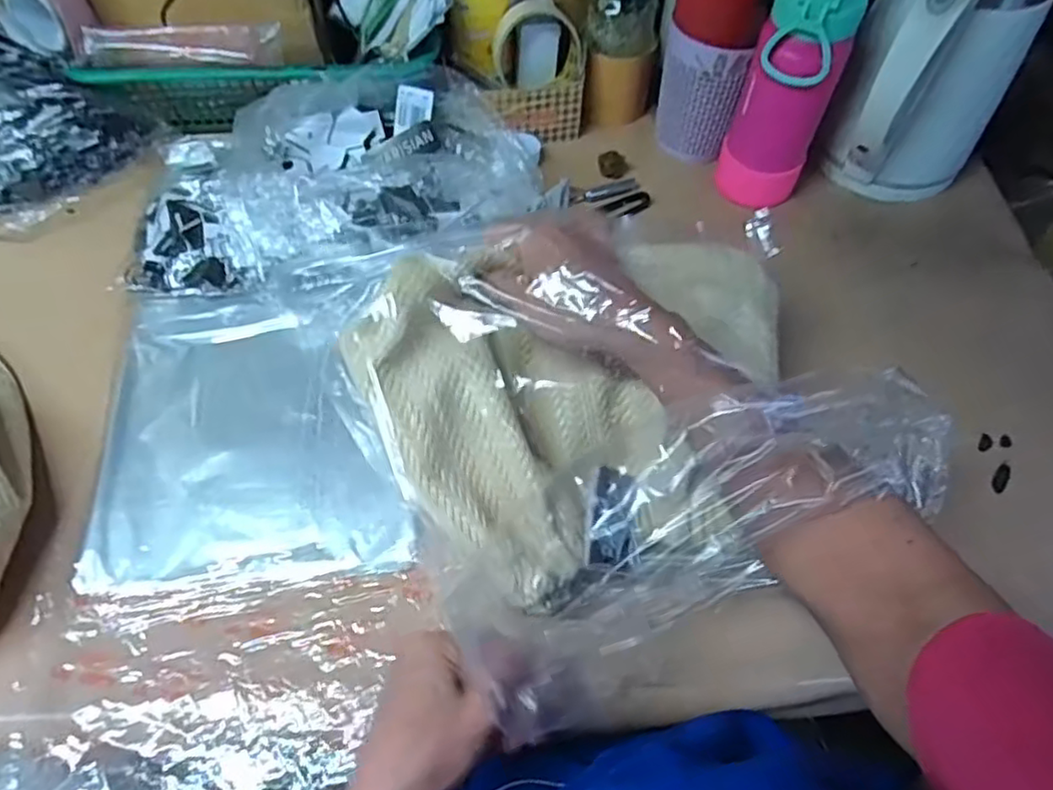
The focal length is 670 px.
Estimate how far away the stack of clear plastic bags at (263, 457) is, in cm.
51.1
